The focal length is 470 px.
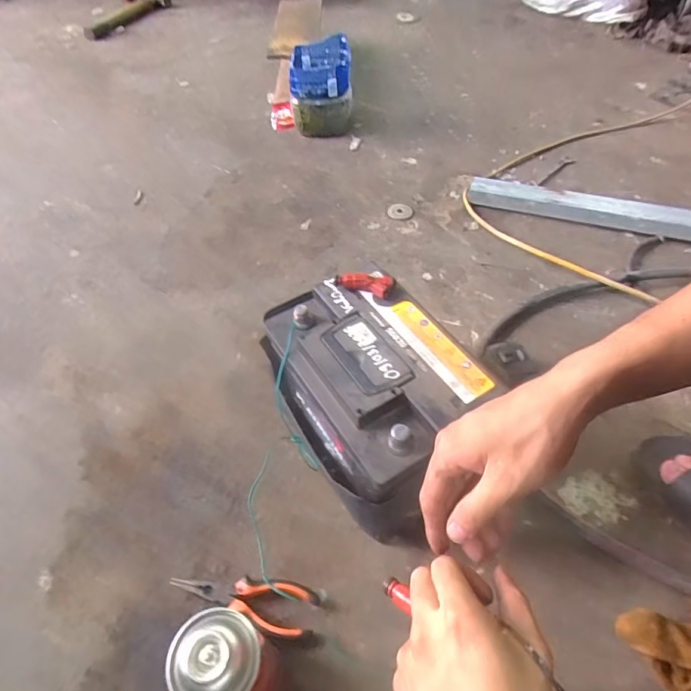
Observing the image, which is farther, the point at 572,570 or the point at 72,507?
the point at 72,507

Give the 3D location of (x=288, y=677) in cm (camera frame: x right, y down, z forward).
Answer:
(-5.7, 33.4, 47.5)

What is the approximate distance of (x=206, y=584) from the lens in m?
0.514

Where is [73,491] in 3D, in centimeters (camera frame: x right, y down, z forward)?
(-34.3, 18.4, 59.6)

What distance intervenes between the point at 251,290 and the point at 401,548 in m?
0.491

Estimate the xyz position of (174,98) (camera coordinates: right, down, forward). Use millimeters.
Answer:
(-472, -680, 1307)

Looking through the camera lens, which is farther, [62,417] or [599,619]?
[62,417]

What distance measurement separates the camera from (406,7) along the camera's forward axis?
1.812 metres

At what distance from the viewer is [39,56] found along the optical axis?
154.0cm

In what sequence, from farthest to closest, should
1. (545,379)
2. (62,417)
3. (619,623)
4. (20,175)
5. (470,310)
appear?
(20,175) → (470,310) → (62,417) → (619,623) → (545,379)

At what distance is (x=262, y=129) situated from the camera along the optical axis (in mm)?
1203

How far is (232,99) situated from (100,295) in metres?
0.804

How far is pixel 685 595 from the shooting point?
19.75 inches

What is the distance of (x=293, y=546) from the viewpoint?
21.81 inches

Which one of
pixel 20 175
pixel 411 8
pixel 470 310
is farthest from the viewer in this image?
pixel 411 8

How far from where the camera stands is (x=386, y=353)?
1.612ft

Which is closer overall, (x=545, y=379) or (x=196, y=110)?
(x=545, y=379)

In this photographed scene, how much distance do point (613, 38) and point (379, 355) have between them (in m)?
1.624

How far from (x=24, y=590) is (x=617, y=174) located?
4.083 ft

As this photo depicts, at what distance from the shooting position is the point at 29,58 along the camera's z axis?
1.528 metres

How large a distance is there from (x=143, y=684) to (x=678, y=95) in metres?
1.615

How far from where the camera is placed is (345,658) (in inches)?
19.05

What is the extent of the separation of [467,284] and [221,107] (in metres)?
0.917
